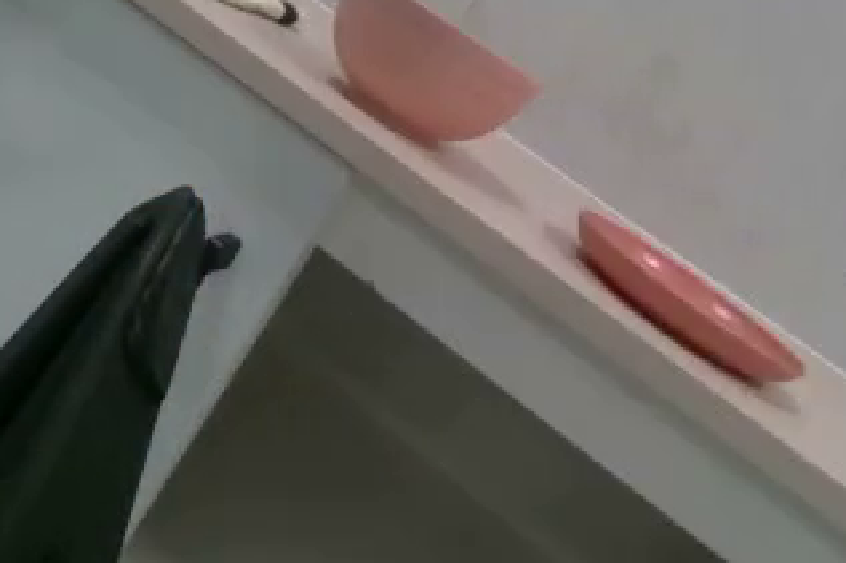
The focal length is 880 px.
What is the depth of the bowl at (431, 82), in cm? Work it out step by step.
Real size ~ 12.3 cm
Endpoints: (334, 16), (497, 127)
Size in the image = sqrt((497 - 334)**2 + (127 - 16)**2) = 197 px
Distance from the camera = focal length * real size / size in the image = 880 * 12.3 / 197 = 54.9 cm
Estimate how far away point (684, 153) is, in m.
1.000
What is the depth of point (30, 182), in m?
0.542
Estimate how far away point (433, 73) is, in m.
0.507
